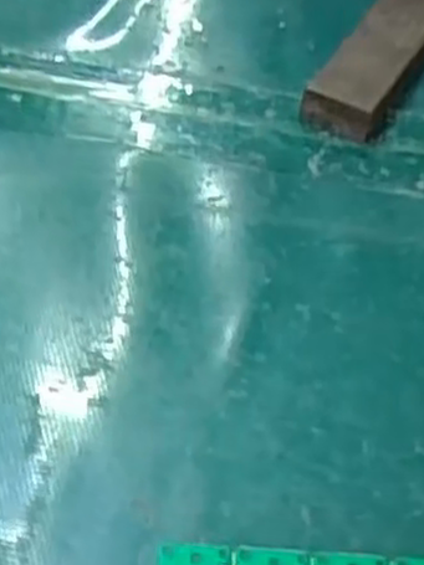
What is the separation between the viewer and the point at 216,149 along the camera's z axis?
38.5 cm

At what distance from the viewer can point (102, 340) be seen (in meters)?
0.314

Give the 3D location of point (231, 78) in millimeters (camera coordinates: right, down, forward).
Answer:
(8, -85, 414)

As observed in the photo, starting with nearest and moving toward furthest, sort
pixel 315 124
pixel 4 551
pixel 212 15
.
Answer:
pixel 4 551, pixel 315 124, pixel 212 15

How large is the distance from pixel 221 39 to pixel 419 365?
0.611 ft

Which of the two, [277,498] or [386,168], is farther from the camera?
[386,168]

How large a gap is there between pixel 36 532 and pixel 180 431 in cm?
5.6

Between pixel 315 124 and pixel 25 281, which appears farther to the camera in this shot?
pixel 315 124

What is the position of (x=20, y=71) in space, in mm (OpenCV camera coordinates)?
(-82, -89, 407)

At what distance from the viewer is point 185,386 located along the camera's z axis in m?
0.306

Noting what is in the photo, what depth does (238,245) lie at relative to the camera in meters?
0.350

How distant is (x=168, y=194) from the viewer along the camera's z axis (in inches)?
14.28

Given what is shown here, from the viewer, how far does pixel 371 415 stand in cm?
30.6

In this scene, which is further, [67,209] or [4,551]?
[67,209]

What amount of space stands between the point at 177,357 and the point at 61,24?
190mm

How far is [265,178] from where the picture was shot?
0.375 m

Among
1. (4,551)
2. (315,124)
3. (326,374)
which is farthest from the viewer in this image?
(315,124)

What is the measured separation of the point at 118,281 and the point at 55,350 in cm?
3.7

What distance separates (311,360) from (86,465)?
0.086 meters

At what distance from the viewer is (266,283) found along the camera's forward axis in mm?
339

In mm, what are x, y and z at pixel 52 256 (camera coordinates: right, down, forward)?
(-58, -9, 338)

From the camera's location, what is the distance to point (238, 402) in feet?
0.995

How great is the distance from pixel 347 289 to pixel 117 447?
0.106m
